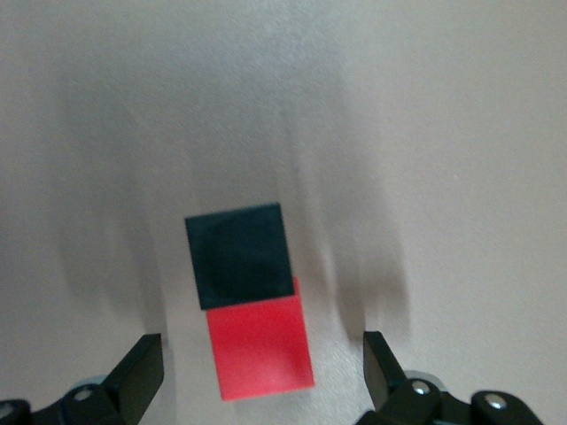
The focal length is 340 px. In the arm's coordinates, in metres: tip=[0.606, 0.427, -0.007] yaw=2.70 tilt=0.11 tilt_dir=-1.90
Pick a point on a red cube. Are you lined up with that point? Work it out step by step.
Red cube: at (260, 351)
Going straight down, the gripper lands at: (263, 338)
Error right in the picture: about 0.000 m
Error up in the picture: about 0.001 m
Picture right, in the arm's axes = (cos(yaw), sin(yaw)) = (cos(2.70), sin(2.70)) = (-0.904, 0.427)
Picture up, in the arm's axes = (-sin(yaw), cos(yaw)) = (-0.427, -0.904)
Move = error right * picture right + error up * picture up = 0.000 * (-0.904, 0.427) + 0.001 * (-0.427, -0.904) = (0.000, -0.001) m
Goal = tip + move = (0.606, 0.427) + (0.000, -0.001) = (0.606, 0.426) m
Length of the move = sqrt(0.000^2 + (-0.001)^2) = 0.001 m
Lined up (within 0.02 m)? 0.001 < 0.02, so yes
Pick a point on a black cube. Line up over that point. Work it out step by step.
Black cube: at (240, 254)
Going straight down, the gripper lands at: (263, 338)
Error right in the picture: about -0.005 m
Error up in the picture: about 0.044 m
Picture right, in the arm's axes = (cos(yaw), sin(yaw)) = (cos(2.70), sin(2.70)) = (-0.904, 0.427)
Picture up, in the arm's axes = (-sin(yaw), cos(yaw)) = (-0.427, -0.904)
Move = error right * picture right + error up * picture up = -0.005 * (-0.904, 0.427) + 0.044 * (-0.427, -0.904) = (-0.014, -0.042) m
Goal = tip + move = (0.606, 0.427) + (-0.014, -0.042) = (0.592, 0.385) m
Length of the move = sqrt((-0.014)^2 + (-0.042)^2) = 0.044 m
Lined up before the move (within 0.02 m)? 0.044 >= 0.02, so no
